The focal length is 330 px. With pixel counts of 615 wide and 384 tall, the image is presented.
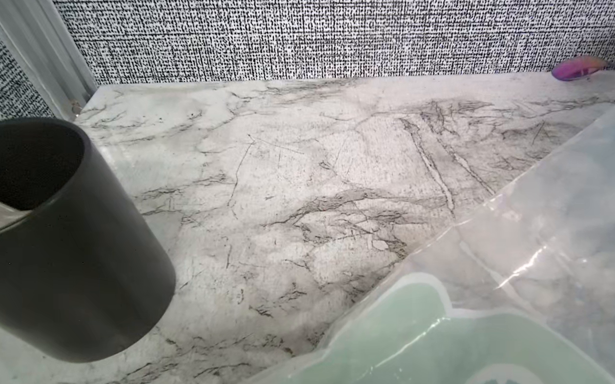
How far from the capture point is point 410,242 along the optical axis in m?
0.229

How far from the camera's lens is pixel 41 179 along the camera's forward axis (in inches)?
7.66

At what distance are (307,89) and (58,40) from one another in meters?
0.265

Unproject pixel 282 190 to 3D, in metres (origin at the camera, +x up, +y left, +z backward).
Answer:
(-0.001, 0.018, -0.278)

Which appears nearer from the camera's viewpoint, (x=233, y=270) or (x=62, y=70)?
(x=233, y=270)

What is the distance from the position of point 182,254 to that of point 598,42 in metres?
0.541

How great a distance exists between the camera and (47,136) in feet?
0.608

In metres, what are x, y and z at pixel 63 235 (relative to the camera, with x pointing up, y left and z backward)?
(-0.018, 0.098, -0.145)

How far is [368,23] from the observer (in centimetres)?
40.9

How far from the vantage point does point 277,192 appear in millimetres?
277

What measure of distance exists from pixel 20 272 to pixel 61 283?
1.5 centimetres

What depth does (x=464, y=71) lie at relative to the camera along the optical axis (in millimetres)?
434

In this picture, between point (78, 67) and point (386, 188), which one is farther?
point (78, 67)

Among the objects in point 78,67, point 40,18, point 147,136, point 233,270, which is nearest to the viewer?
point 233,270

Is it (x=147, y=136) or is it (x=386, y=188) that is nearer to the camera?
(x=386, y=188)

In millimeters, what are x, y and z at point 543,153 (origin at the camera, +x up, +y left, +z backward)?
(33, -218, -285)

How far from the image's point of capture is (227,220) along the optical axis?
25.9 centimetres

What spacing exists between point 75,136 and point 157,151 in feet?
0.505

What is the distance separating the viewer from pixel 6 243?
0.133m

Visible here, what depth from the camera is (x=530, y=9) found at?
1.282ft

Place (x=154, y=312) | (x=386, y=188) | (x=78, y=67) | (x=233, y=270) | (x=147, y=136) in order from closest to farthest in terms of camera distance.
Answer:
(x=154, y=312) → (x=233, y=270) → (x=386, y=188) → (x=147, y=136) → (x=78, y=67)

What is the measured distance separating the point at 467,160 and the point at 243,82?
26.6 centimetres

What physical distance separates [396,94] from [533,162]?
15.9 cm
